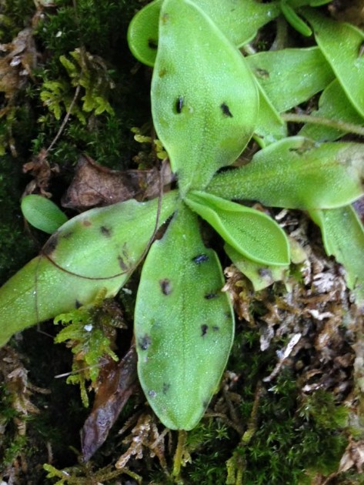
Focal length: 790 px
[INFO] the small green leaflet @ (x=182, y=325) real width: 2.1 centimeters
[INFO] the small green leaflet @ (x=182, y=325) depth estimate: 16.6 centimeters
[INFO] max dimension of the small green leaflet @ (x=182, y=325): 4.7 centimeters
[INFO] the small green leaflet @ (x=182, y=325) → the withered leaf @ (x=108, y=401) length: 2.2 centimeters
